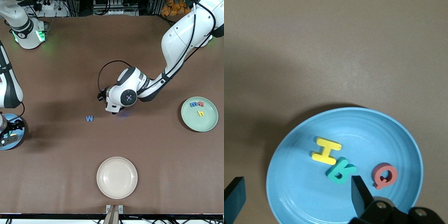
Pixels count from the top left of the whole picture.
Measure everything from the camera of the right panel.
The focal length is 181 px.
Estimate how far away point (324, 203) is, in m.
0.245
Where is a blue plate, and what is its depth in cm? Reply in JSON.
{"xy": [300, 187], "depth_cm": 23.7}
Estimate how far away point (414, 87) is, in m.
0.230
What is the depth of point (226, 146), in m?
0.224
